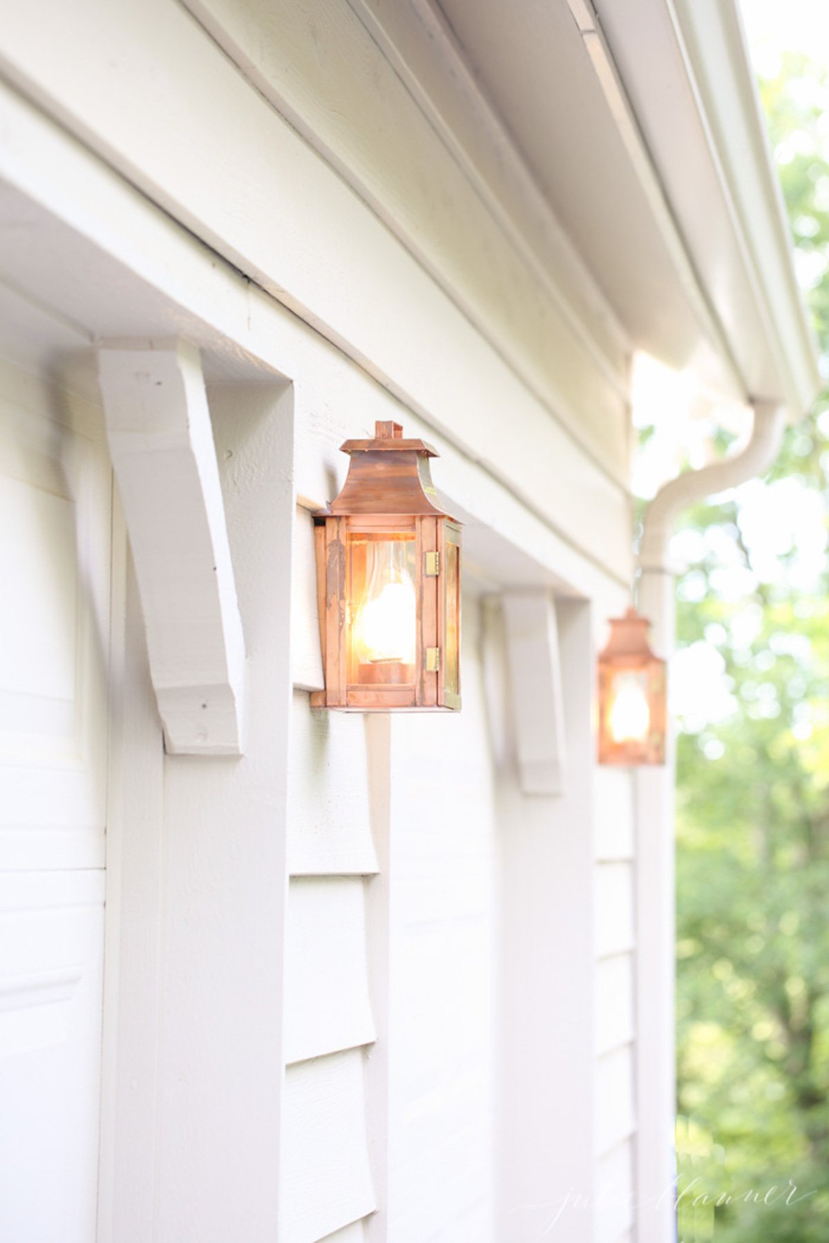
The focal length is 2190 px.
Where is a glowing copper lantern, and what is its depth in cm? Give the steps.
Location: (388, 582)
Opposite edges: (385, 422), (390, 708)
Apparent span = √((390 − 385)² + (708 − 422)²) = 286 px
Physical span ≈ 34.0 cm
Distance = focal length × physical span ÷ apparent span = 2190 × 34.0 ÷ 286 = 260.3 cm
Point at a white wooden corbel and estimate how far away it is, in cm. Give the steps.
Location: (177, 542)
Opposite edges: (143, 344), (214, 755)
Apparent span = √((214 − 143)² + (755 − 344)²) = 417 px
Physical span ≈ 45.6 cm
Distance = focal length × physical span ÷ apparent span = 2190 × 45.6 ÷ 417 = 239.5 cm
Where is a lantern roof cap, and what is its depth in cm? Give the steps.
Location: (388, 478)
Opposite edges: (318, 515), (429, 472)
Apparent span = √((429 − 318)² + (515 − 472)²) = 119 px
Physical span ≈ 14.1 cm
Distance = focal length × physical span ÷ apparent span = 2190 × 14.1 ÷ 119 = 259.5 cm
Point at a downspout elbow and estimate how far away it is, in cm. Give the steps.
Location: (710, 484)
Opposite edges: (637, 557), (785, 411)
Apparent span = √((785 − 637)² + (557 − 411)²) = 208 px
Physical span ≈ 41.1 cm
Distance = focal length × physical span ÷ apparent span = 2190 × 41.1 ÷ 208 = 432.7 cm
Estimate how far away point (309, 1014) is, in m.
2.62
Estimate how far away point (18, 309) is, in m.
2.30
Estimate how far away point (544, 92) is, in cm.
314.8
